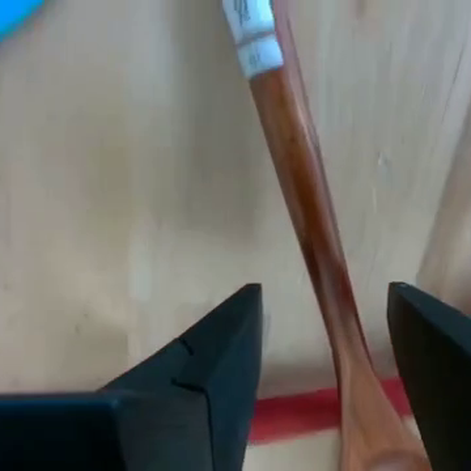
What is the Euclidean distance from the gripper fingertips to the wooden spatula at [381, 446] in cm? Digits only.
5.1
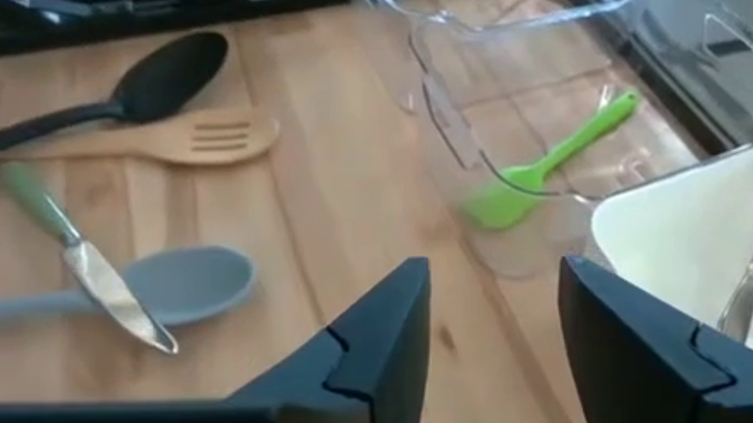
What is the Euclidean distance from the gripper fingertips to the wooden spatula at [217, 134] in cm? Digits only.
38.3
